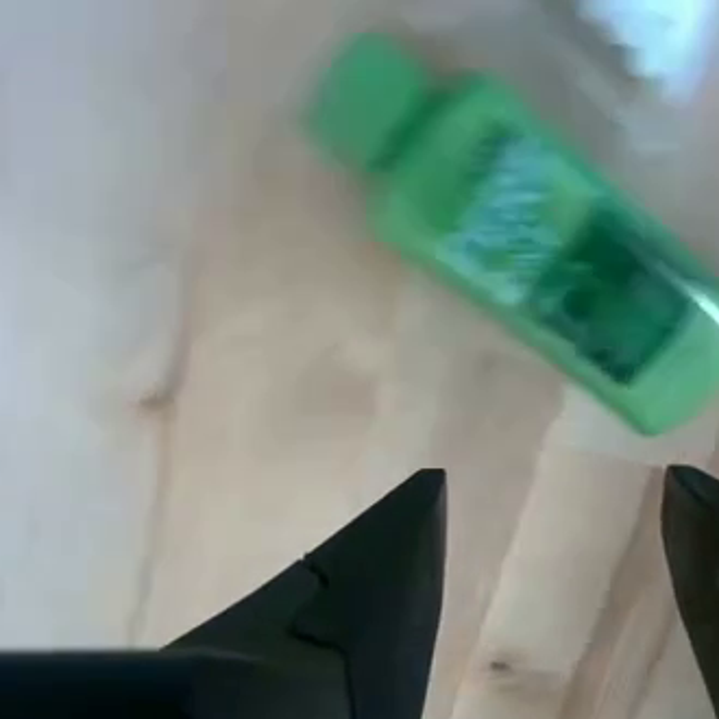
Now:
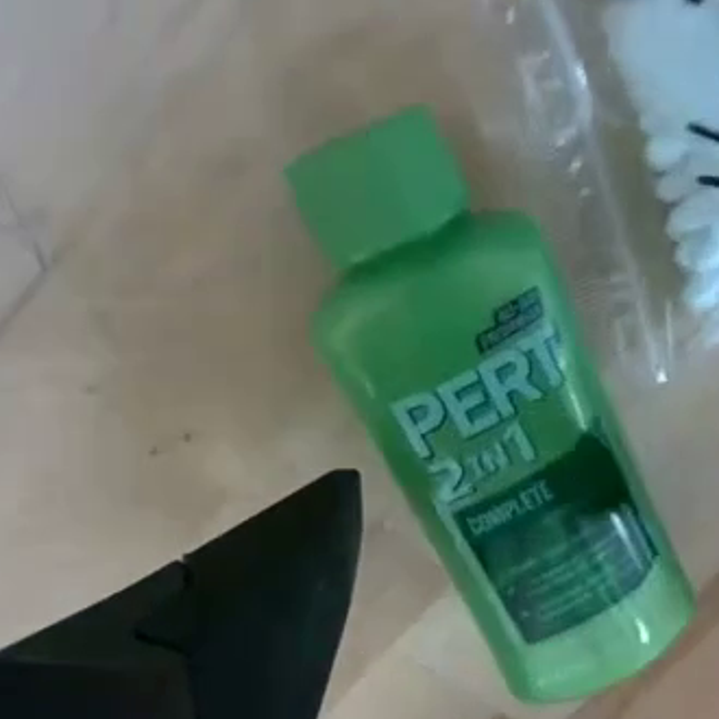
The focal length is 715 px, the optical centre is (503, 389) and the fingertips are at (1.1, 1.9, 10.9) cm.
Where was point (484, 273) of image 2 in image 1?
[460, 122]
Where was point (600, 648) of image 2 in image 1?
[680, 368]
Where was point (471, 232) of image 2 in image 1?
[447, 102]
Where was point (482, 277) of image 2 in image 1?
[459, 125]
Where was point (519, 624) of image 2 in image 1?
[613, 374]
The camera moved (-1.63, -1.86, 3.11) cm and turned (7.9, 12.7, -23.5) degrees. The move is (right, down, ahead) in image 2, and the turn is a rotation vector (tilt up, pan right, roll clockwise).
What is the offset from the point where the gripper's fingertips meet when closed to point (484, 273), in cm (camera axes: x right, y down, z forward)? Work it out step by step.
In image 1: (460, 122)
Lens distortion: small
Without the rotation = (460, 122) rotated by (-7.9, -12.7, 23.5) degrees = (396, 196)
Parallax in x = 396 - 484 = -88 px
Pixels from centre = 396 - 503 = -107 px
Depth = (focal length * move right - pixels from centre * move ahead) / parallax = (715 * (-1.63) - (-107) * 3.11) / (-88) = (-1165.45 - (-332.77)) / (-88) = -832.68 / (-88) = 9.5 cm
Right of the camera = (x - centre x) * depth / focal length = (484 - 503) * 9.5 / 715 = -0.3 cm
Down from the camera = (y - centre y) * depth / focal length = (273 - 389) * 9.5 / 715 = -1.5 cm
Offset = (right, down, depth) - fingertips = (-0.3, -1.5, 9.5) - (1.1, 1.9, 10.9) = (-1.4, -3.4, -1.4) cm
If I closed now, would that point be between the fingertips? no
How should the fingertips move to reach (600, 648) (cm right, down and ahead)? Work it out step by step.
In image 1: (680, 368)
Lens distortion: small
Without the rotation = (680, 368) rotated by (-7.9, -12.7, 23.5) degrees = (497, 503)
Parallax in y = 503 - 648 = -145 px
Pixels from centre = 503 - 389 = 114 px
Depth = (focal length * move down - pixels from centre * move ahead) / parallax = (715 * (-1.86) - 114 * 3.11) / (-145) = (-1329.9 - 354.54) / (-145) = -1684.44 / (-145) = 11.6 cm
Right of the camera = (x - centre x) * depth / focal length = (600 - 503) * 11.6 / 715 = 1.6 cm
Down from the camera = (y - centre y) * depth / focal length = (648 - 389) * 11.6 / 715 = 4.2 cm
Offset = (right, down, depth) - fingertips = (1.6, 4.2, 11.6) - (1.1, 1.9, 10.9) = (0.5, 2.3, 0.7) cm
If I closed now, would that point be between the fingertips? no
